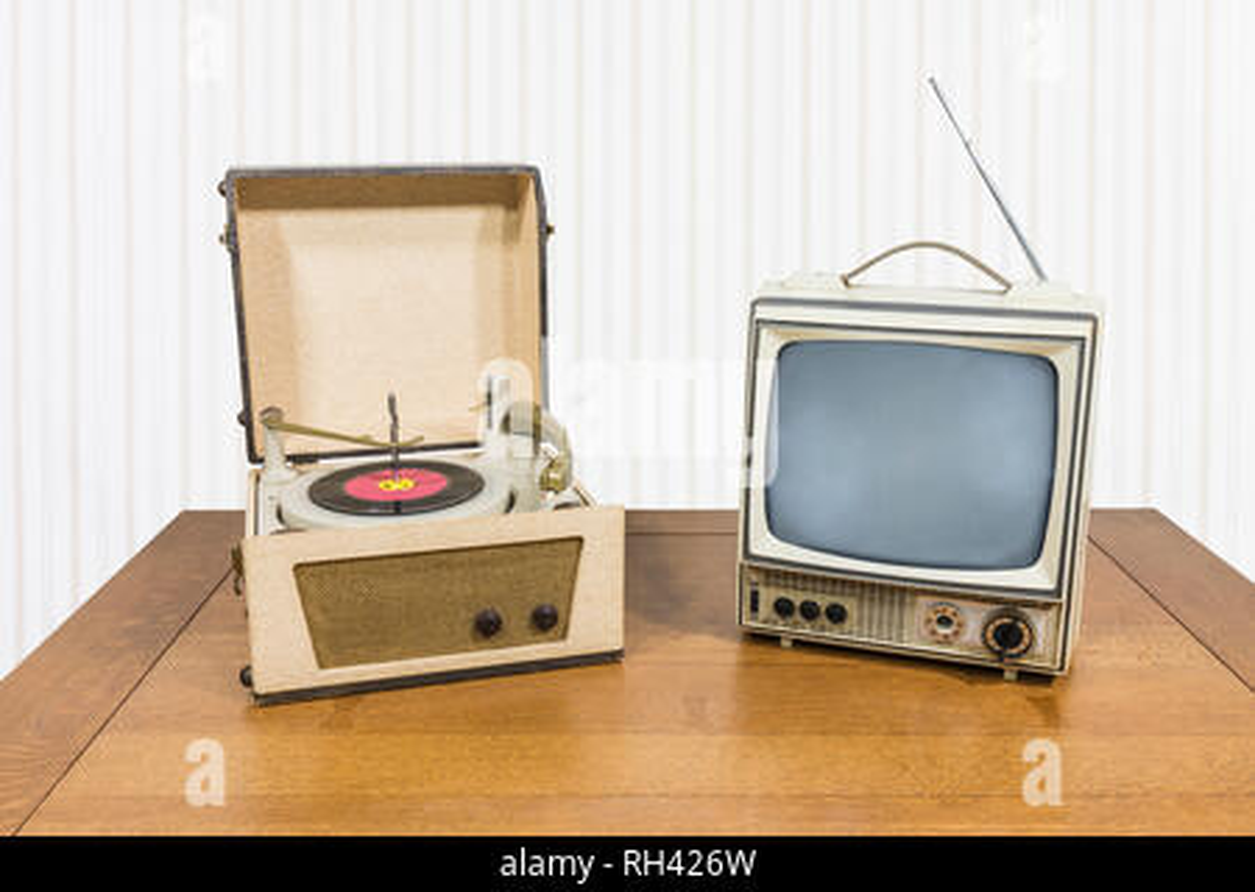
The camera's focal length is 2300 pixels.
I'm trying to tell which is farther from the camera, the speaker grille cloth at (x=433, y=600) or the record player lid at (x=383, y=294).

The record player lid.

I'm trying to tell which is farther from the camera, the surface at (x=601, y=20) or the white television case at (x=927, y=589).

The surface at (x=601, y=20).

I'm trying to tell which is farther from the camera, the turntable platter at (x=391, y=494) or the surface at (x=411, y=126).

The surface at (x=411, y=126).

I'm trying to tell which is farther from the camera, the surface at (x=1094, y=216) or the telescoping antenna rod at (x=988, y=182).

The surface at (x=1094, y=216).

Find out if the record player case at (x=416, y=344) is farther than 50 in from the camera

Yes.

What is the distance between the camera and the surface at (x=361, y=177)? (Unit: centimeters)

246.4 cm.

